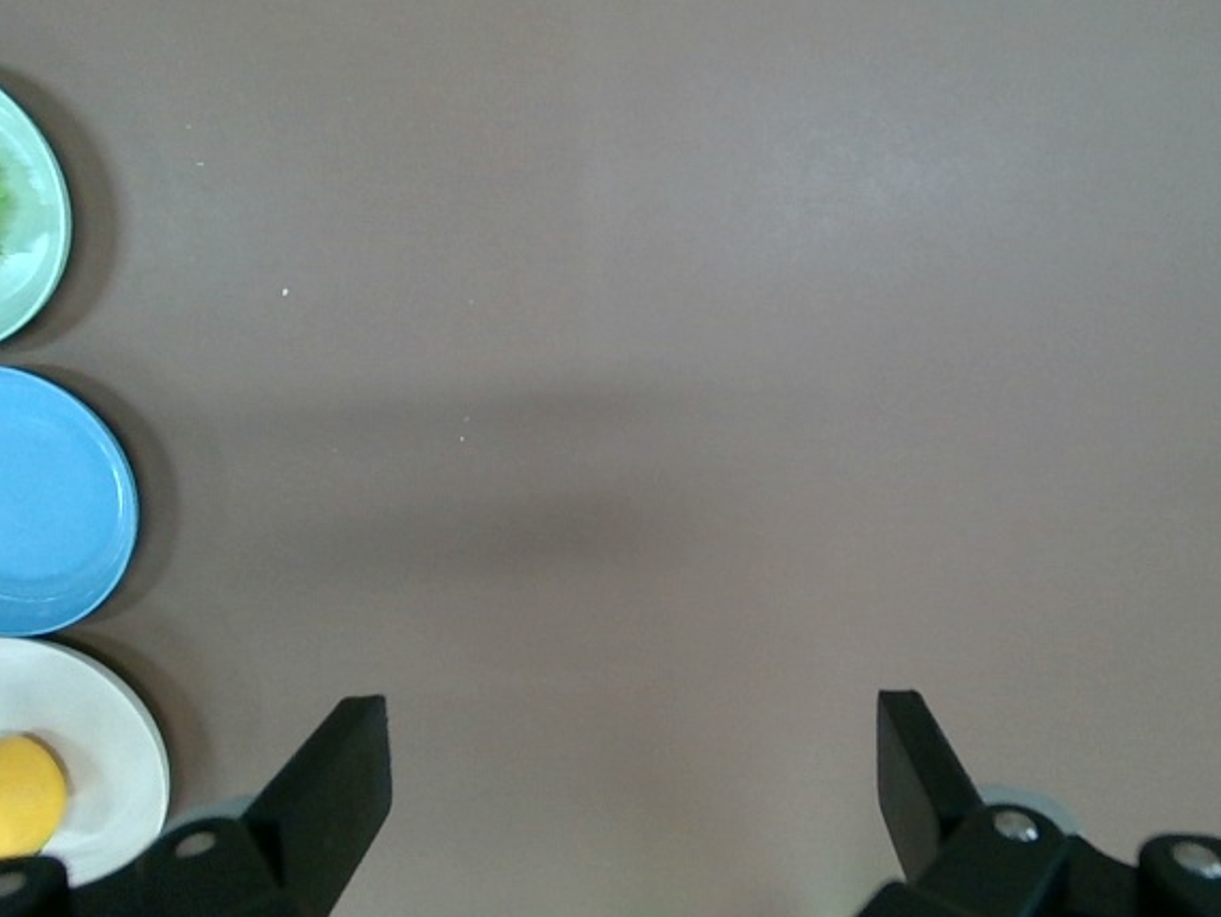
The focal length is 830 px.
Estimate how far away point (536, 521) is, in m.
0.60
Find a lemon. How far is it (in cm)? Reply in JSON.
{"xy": [33, 793], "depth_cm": 60.0}
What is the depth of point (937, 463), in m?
0.58
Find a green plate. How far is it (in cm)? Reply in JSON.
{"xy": [33, 198], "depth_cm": 55.5}
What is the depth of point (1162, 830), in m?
0.63
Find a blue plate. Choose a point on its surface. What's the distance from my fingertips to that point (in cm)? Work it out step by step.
Where the fingertips would meet: at (634, 708), depth ≈ 16.4 cm
Blue plate: at (67, 487), depth ≈ 59.9 cm
Ahead = object depth − fingertip depth = 59.9 − 16.4 = 43.5 cm
Right of the fingertips ≈ -44.3 cm
Down from the fingertips ≈ 0.0 cm
Distance = √(ahead² + right² + down²) = √(43.5² + (-44.3)² + 0.0²) = 62.1 cm
